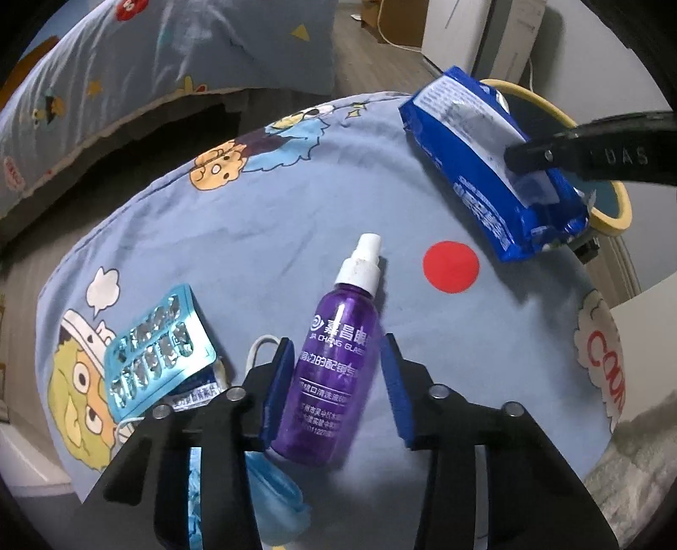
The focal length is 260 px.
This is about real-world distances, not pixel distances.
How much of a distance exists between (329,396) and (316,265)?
3.21 inches

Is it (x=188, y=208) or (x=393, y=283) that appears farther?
(x=188, y=208)

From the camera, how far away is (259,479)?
0.09m

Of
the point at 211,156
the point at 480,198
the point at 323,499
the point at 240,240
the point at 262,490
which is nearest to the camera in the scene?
the point at 262,490

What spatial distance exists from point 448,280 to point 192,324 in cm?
15.7

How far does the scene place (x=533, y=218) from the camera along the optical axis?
0.392 feet

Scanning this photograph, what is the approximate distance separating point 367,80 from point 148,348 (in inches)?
36.41

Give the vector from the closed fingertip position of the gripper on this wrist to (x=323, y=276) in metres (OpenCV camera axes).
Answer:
(-0.009, -0.037, 0.028)

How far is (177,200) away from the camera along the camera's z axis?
18.0cm

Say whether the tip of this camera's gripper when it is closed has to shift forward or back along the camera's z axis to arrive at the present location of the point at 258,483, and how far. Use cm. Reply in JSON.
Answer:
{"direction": "back", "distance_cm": 4.6}

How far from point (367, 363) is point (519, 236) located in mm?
117

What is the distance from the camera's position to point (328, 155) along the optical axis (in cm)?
19.0

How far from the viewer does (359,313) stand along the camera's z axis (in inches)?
4.85

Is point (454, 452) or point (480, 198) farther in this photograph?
point (480, 198)

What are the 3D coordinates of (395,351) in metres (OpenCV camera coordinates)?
(0.023, 0.029, 0.101)

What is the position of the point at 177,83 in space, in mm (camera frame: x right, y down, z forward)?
(-276, -334, 282)

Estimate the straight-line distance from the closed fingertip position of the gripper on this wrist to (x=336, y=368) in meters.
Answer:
0.02

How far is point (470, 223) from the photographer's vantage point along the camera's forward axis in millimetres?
167

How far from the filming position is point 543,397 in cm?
12.0

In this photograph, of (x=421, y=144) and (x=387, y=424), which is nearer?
(x=387, y=424)

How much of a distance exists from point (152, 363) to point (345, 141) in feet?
0.70

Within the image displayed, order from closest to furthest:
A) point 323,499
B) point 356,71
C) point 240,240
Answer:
point 323,499 < point 240,240 < point 356,71

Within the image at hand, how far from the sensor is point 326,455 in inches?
3.95

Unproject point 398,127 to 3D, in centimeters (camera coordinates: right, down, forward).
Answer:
(5.3, -13.6, 19.9)

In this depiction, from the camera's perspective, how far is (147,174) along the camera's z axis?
0.51 meters

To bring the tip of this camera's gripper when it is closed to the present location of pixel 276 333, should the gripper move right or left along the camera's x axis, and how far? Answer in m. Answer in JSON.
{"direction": "left", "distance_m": 0.036}

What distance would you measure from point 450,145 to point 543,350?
150 millimetres
